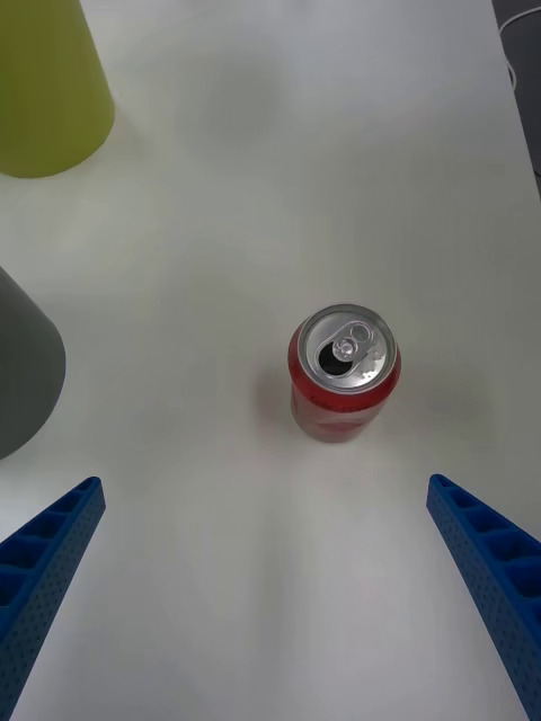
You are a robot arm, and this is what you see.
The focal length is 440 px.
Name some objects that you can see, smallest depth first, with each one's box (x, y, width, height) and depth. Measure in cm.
1. red soda can: [287, 304, 114, 139]; 24.5 cm
2. gray cup: [0, 268, 65, 191]; 33.8 cm
3. yellow-green cup: [0, 0, 115, 177]; 41.3 cm

